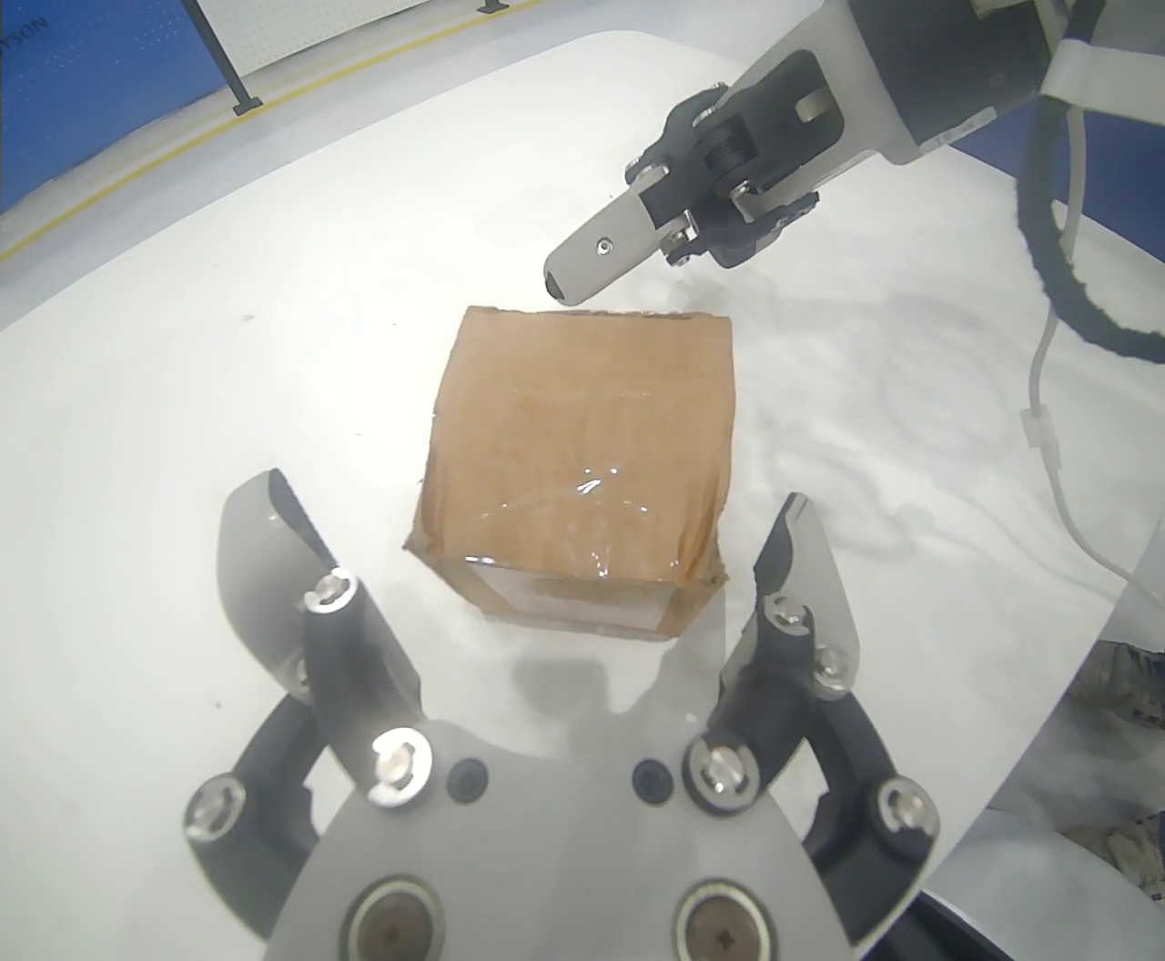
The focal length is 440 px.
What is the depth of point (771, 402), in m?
0.21
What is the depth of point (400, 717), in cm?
6.4
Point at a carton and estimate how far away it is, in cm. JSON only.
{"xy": [582, 455], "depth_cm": 10.7}
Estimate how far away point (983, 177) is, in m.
0.28
